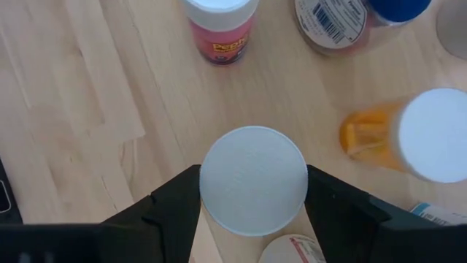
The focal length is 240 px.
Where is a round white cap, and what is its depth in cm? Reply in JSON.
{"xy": [253, 172], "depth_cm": 9.9}
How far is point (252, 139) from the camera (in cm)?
10.1
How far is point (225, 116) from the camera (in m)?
0.174
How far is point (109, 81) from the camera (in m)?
0.320
